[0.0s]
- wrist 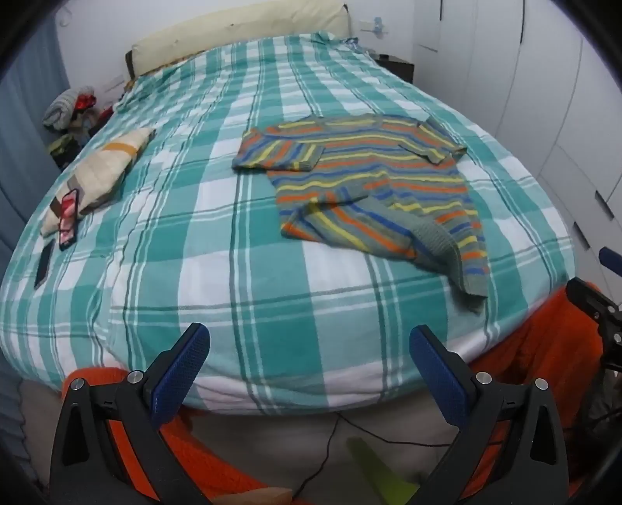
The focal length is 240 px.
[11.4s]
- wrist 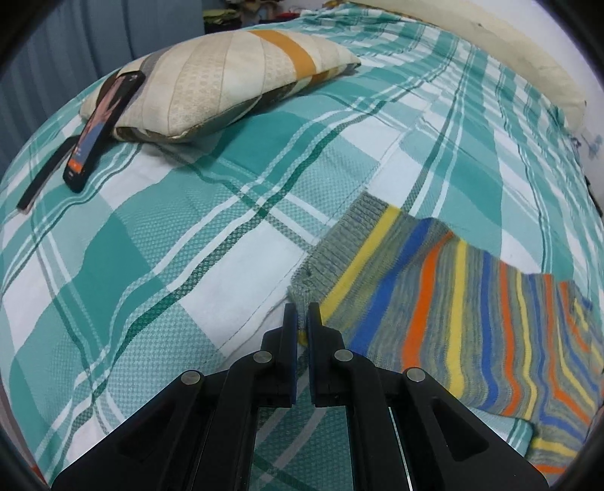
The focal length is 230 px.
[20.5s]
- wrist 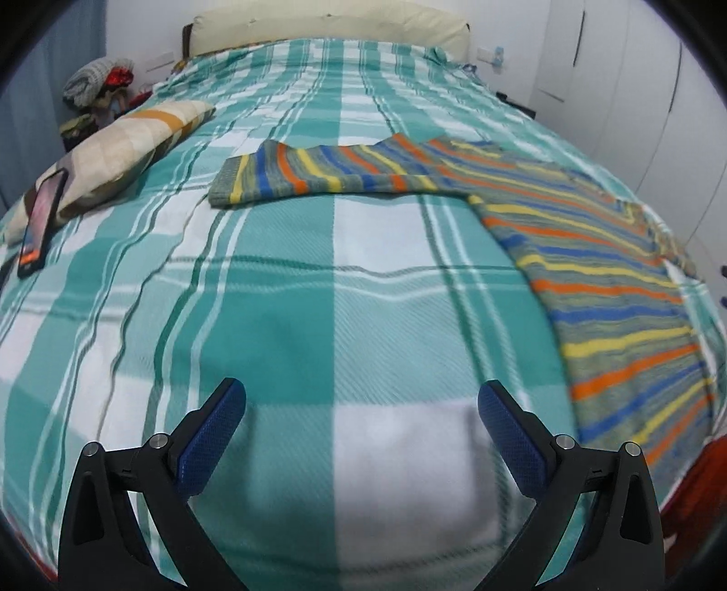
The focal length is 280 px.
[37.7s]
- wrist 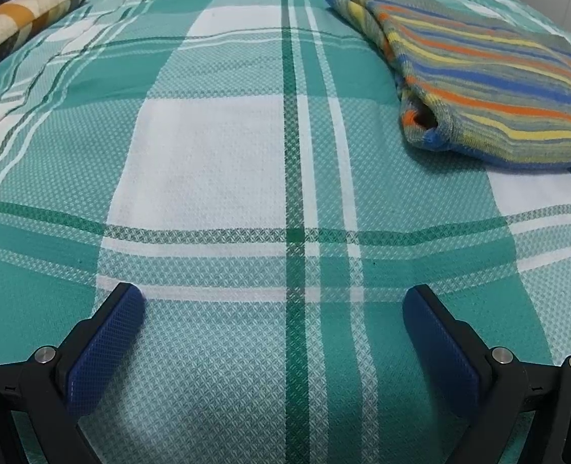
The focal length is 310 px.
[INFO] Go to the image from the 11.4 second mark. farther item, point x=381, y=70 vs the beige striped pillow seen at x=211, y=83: Point x=381, y=70
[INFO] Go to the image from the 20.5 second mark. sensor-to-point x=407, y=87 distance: 77cm
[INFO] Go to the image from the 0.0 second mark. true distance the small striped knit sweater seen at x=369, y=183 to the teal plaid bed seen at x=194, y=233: 29cm
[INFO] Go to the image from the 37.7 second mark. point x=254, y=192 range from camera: 12cm
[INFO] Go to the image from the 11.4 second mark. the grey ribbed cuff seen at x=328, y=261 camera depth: 12cm
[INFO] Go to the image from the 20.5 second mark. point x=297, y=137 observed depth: 31cm
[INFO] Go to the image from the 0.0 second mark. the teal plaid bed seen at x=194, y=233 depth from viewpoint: 33cm
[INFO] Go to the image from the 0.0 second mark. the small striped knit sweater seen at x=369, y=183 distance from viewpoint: 38cm
